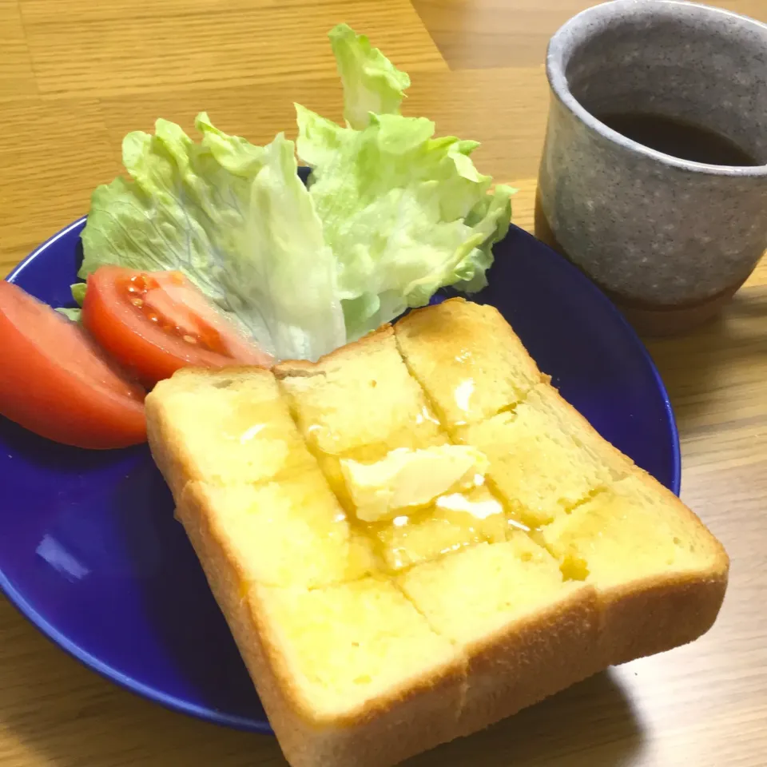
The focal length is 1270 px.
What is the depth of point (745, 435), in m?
0.38
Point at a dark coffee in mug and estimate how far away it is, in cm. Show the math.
Pixel: (677, 137)
Endpoints: (594, 115), (759, 163)
Span in the image = sqrt((759 - 594)**2 + (163 - 115)**2) = 172 px
Real span ~ 5.3 cm
Distance from the camera = focal length * real span / span in the image = 1270 * 5.3 / 172 = 39.1 cm
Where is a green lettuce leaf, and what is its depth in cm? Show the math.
Pixel: (223, 232)
Endpoints: (125, 160), (343, 333)
Span in the image = sqrt((343 - 125)**2 + (333 - 160)**2) = 278 px
Real span ~ 8.4 cm
Distance from the camera = focal length * real span / span in the image = 1270 * 8.4 / 278 = 38.4 cm
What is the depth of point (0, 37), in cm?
47.4
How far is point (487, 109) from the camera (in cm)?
47.9
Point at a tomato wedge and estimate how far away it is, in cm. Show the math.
Pixel: (160, 323)
Endpoints: (85, 296), (271, 363)
Span in the image = sqrt((271 - 85)**2 + (363 - 296)**2) = 198 px
Real span ~ 5.6 cm
Distance from the camera = focal length * real span / span in the image = 1270 * 5.6 / 198 = 35.9 cm
